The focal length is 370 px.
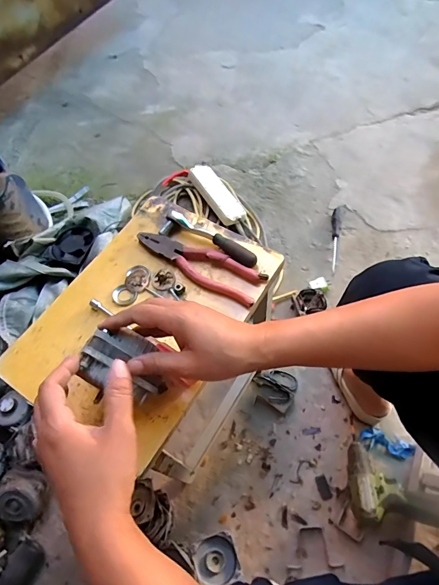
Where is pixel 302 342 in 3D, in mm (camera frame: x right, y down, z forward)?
(77, 47, 345)

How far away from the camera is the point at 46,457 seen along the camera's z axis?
0.287m

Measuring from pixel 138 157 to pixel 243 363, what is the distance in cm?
112.6

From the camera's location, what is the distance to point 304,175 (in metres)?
1.169

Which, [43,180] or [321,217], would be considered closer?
[321,217]

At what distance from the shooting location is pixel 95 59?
62.30 inches

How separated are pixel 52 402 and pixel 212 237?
0.301 metres

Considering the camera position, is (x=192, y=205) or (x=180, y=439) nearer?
(x=180, y=439)

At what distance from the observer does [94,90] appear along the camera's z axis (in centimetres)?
149.4

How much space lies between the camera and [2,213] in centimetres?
87.0

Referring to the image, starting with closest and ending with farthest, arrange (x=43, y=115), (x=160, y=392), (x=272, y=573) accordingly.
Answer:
(x=160, y=392) < (x=272, y=573) < (x=43, y=115)

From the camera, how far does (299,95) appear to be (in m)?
1.412

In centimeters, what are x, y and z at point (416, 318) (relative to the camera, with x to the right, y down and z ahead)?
(18.1, 2.4, 34.2)

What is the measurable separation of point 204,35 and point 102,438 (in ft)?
5.819

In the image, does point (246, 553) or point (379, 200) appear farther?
point (379, 200)

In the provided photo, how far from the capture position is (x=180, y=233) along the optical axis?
547mm

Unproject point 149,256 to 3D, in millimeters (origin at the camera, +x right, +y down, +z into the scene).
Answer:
(-99, -51, 528)

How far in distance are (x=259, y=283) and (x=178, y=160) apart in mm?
949

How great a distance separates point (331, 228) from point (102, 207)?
65.2 cm

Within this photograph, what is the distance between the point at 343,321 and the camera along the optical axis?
0.351m

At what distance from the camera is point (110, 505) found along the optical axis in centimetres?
26.8

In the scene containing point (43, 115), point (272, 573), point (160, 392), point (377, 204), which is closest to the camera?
point (160, 392)

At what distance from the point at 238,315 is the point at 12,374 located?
28.6cm
